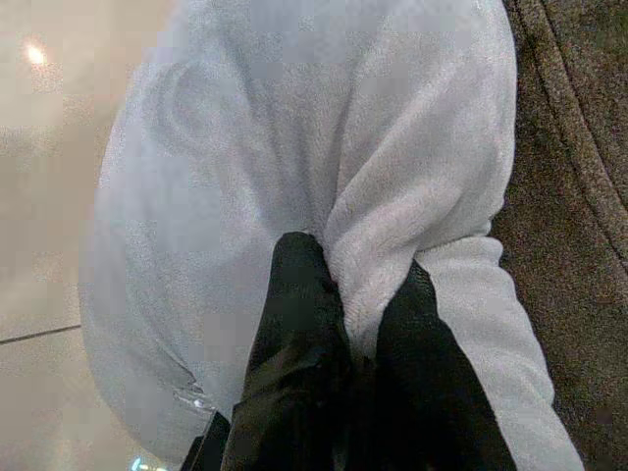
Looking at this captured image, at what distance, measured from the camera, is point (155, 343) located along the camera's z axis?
12.8 centimetres

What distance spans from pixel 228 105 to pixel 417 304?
2.93 inches

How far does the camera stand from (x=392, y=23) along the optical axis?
0.266 ft

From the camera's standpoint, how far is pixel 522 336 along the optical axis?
3.91 inches

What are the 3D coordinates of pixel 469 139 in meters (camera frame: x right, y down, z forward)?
(0.032, -0.019, 0.081)

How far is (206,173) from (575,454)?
11.0 cm

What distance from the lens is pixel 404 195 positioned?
0.248 feet

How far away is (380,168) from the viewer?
7.6 centimetres

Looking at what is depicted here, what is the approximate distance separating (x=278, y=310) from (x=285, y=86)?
0.187ft

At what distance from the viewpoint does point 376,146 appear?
3.23 inches

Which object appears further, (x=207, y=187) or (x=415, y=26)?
(x=207, y=187)

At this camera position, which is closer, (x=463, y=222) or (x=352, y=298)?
(x=352, y=298)

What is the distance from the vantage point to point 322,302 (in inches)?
2.51

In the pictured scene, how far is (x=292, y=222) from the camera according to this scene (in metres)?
0.098

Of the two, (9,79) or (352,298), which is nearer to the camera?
(352,298)

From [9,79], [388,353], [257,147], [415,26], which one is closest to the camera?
[388,353]

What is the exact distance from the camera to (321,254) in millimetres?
78

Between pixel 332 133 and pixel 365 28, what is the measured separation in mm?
22

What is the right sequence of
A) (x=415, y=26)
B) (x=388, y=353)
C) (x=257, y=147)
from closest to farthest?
(x=388, y=353), (x=415, y=26), (x=257, y=147)

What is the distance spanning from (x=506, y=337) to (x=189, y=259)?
0.270 ft

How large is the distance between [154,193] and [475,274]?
0.090 metres

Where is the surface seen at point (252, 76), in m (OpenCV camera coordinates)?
(-0.016, -0.040, 0.103)

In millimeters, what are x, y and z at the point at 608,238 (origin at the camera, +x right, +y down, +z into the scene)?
(85, 2, 115)
